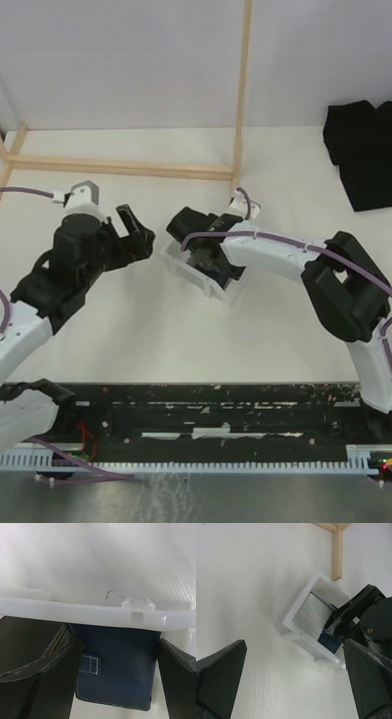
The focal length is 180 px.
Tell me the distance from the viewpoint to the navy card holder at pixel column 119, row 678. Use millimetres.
145
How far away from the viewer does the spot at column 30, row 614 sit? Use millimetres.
112
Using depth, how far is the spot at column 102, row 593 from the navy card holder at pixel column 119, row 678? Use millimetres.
79
